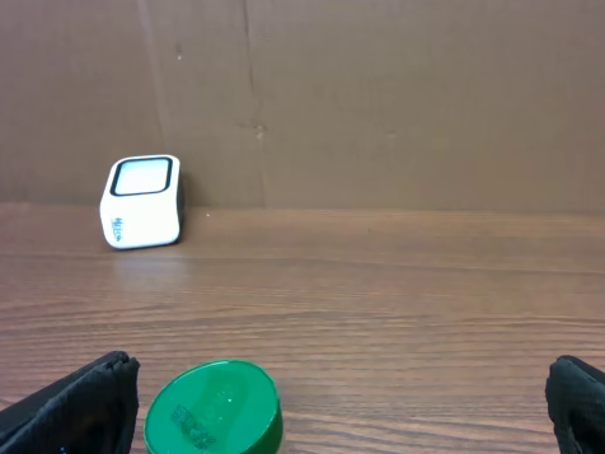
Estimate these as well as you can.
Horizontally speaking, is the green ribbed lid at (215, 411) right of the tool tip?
no
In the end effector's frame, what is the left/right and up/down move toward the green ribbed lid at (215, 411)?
left: 2.7 in, down: 4.0 in
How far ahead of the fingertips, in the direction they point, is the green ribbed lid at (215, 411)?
approximately 3.0 in
